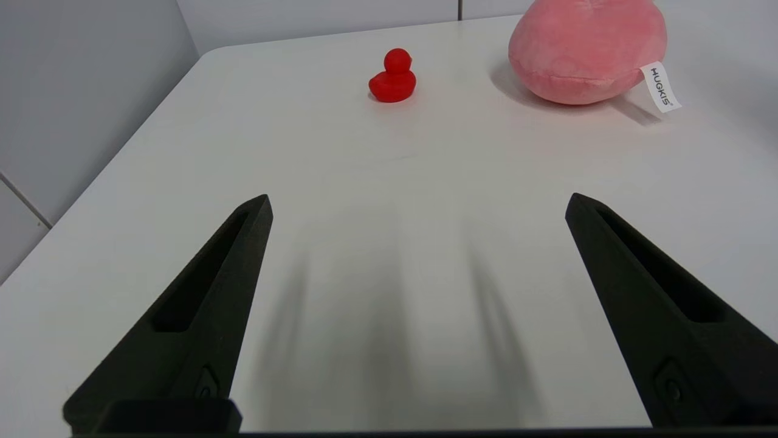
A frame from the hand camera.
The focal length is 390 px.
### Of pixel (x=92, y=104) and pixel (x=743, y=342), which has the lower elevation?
pixel (x=92, y=104)

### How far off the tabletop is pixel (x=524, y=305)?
~0.0 cm

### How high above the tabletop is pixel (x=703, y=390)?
~10.6 cm

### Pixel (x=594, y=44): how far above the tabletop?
~6.2 cm

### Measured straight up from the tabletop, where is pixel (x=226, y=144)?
~0.0 cm

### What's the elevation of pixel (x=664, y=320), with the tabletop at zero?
~10.7 cm

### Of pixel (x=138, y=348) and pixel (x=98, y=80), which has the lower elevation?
pixel (x=98, y=80)

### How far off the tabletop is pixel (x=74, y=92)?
~5.6 cm

